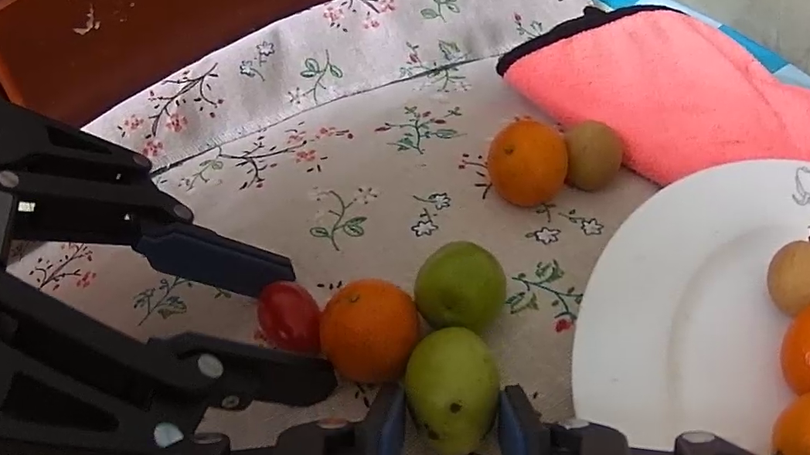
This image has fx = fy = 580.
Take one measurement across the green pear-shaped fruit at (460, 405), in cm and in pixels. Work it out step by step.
Real size ≈ 3.3 cm
Endpoints: (430, 333), (478, 447)
Size in pixels = √((478 - 430)² + (447 - 333)²) = 124 px
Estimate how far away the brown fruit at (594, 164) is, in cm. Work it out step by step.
Real size ≈ 2.9 cm
Endpoints: (592, 121), (596, 191)
Size in pixels = √((596 - 592)² + (191 - 121)²) = 70 px
Distance = focal length × real size / size in pixels = 580 × 2.9 / 70 = 24.0 cm
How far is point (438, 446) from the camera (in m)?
0.15
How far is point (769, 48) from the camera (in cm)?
33.6
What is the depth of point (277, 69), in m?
0.29
